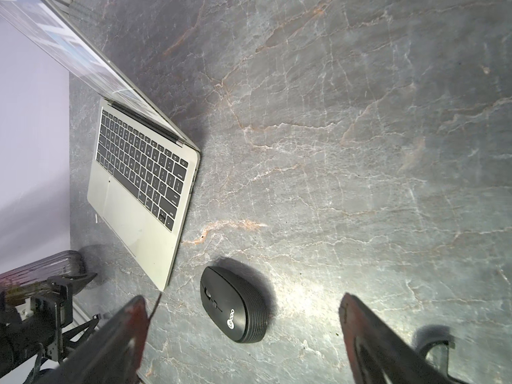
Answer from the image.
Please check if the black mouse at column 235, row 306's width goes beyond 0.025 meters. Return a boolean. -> true
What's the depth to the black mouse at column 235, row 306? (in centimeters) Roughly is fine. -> 24 centimeters
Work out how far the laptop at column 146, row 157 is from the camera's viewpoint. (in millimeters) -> 364 millimeters
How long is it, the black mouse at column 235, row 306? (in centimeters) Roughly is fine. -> 9 centimeters
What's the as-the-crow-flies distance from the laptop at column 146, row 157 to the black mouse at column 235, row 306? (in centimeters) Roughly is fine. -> 25 centimeters
